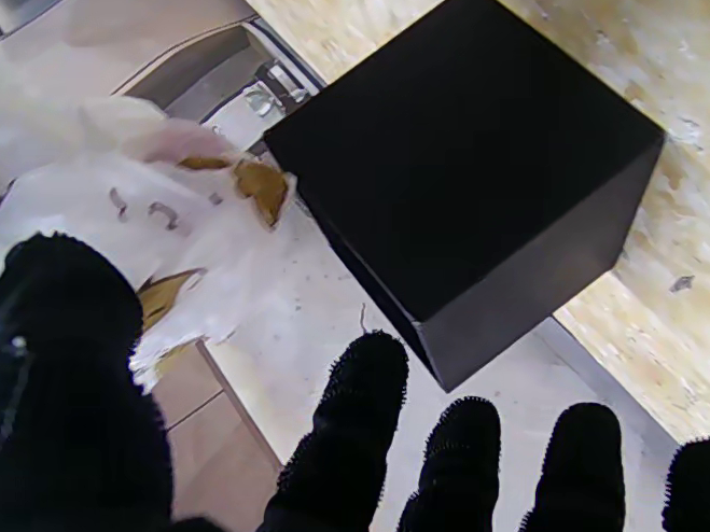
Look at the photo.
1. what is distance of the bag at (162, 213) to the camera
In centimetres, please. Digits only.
20.5
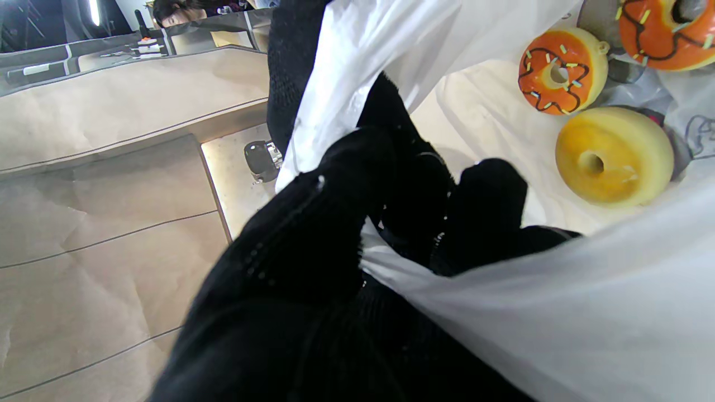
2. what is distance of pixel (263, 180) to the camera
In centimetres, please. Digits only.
74.9
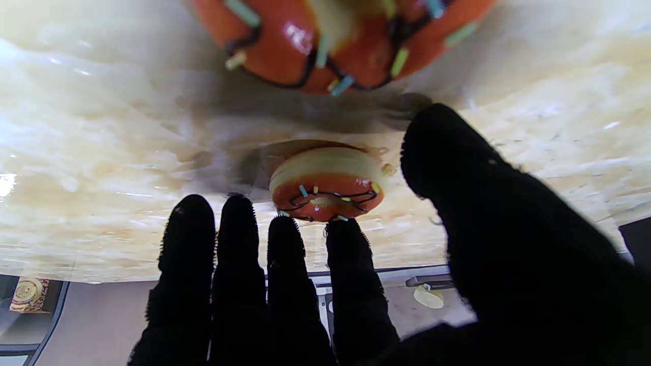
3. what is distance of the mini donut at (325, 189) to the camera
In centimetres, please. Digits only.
10.2
